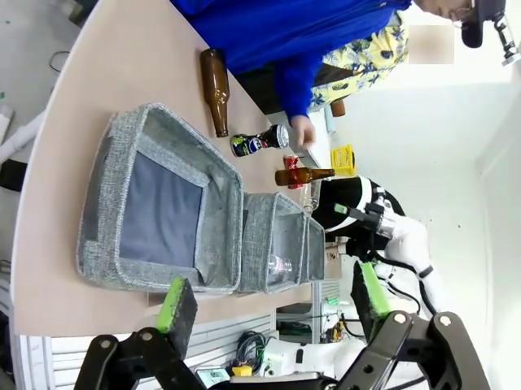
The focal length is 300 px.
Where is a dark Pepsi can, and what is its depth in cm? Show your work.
Location: (260, 142)
Opposite edges: (230, 146), (288, 134)
Apparent span = √((288 - 230)² + (146 - 134)²) = 59 px
True span ≈ 13.9 cm
Depth = focal length × true span / apparent span = 300 × 13.9 / 59 = 70.7 cm
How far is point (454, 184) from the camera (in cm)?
308.3
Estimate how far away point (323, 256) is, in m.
1.176
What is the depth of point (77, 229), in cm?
30.1
